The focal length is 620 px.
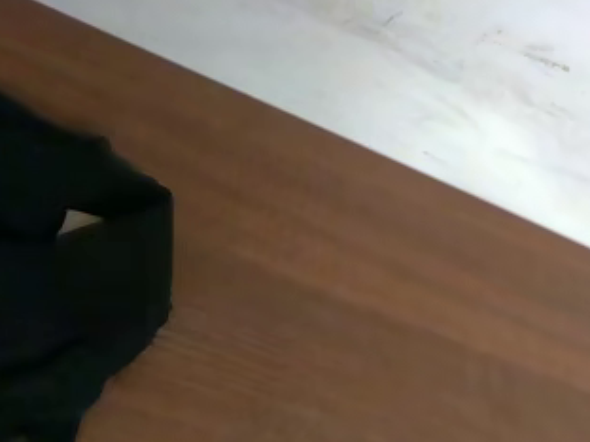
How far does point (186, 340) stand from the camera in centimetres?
44.2

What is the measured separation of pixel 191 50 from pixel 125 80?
0.195ft

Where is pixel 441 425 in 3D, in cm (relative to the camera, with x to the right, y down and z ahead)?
(11.6, 16.3, 47.1)

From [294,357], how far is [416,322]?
0.114 meters

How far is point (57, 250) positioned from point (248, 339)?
6.06 inches

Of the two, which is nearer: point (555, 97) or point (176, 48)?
point (555, 97)

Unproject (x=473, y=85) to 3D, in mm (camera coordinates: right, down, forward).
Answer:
(138, -104, 469)

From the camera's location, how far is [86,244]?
371mm

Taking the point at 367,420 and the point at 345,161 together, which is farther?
the point at 345,161

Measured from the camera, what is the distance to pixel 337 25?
46.0cm

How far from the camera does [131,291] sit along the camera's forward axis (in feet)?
1.260

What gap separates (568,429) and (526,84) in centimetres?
29.4

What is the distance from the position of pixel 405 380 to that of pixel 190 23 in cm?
33.1

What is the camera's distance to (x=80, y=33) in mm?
526

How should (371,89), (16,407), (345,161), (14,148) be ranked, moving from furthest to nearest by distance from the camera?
(345,161)
(371,89)
(14,148)
(16,407)

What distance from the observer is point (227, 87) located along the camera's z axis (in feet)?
1.801

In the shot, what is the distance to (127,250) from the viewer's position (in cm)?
38.3

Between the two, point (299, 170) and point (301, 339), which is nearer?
point (301, 339)

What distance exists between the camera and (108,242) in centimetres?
37.7

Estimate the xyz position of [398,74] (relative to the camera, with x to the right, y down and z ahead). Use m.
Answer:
(0.081, -0.114, 0.482)

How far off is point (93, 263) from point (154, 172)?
0.136 m

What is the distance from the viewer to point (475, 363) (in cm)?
50.5

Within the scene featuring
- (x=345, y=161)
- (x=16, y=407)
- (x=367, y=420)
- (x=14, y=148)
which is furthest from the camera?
(x=345, y=161)
